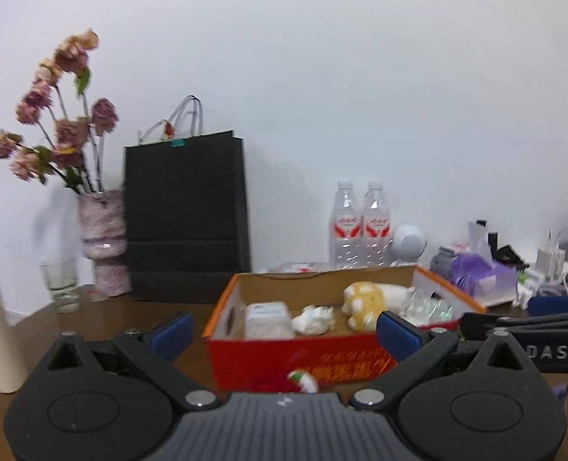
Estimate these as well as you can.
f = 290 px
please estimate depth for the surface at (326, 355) 26.7 cm
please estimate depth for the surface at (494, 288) 39.8 cm
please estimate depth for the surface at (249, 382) 27.5 cm
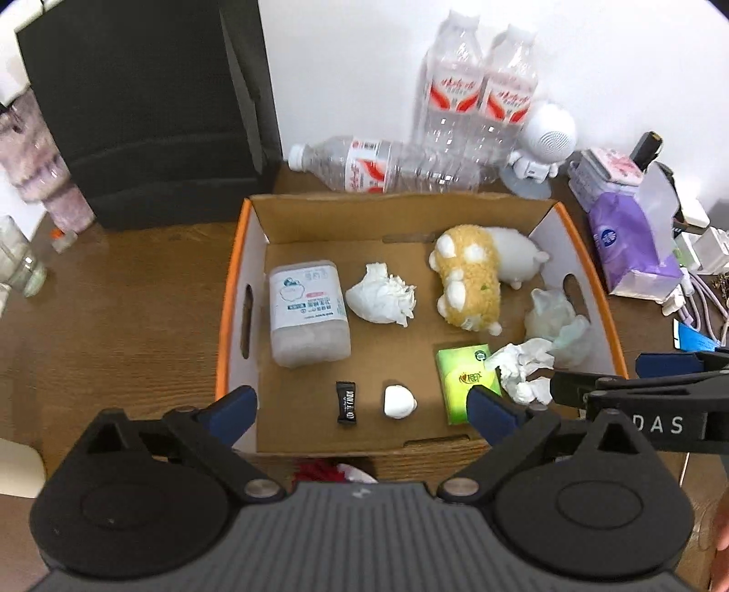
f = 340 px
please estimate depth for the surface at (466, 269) 28.7 cm
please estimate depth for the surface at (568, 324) 26.3 cm
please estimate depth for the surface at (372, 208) 32.2 cm
